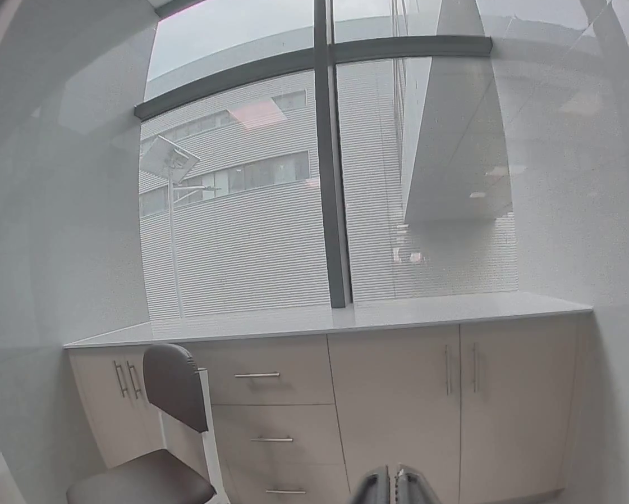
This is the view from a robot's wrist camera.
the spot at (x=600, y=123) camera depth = 53 cm
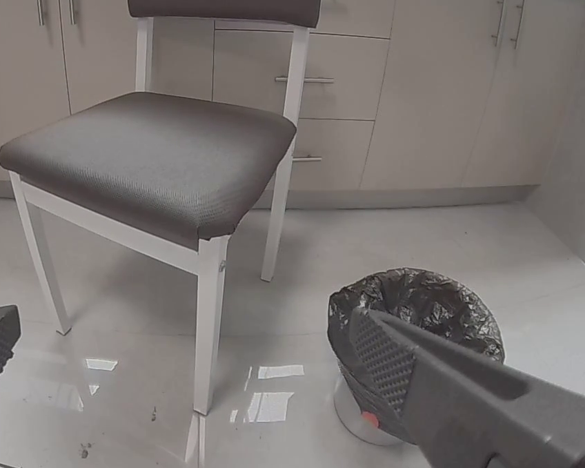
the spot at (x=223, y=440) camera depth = 60 cm
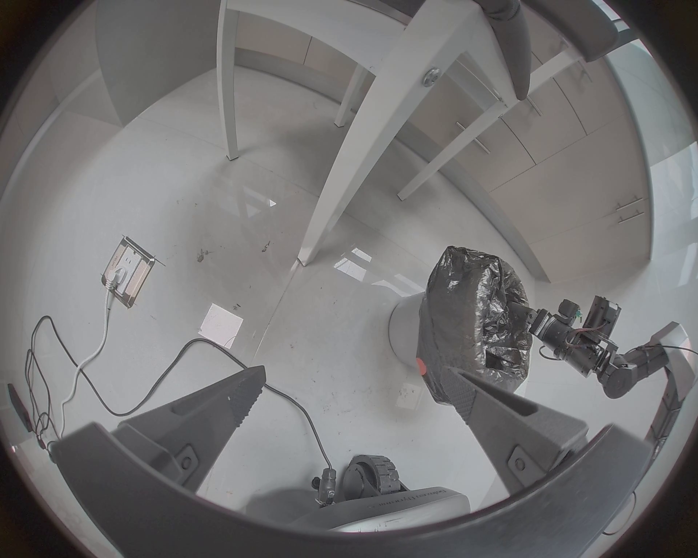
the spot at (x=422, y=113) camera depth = 46 cm
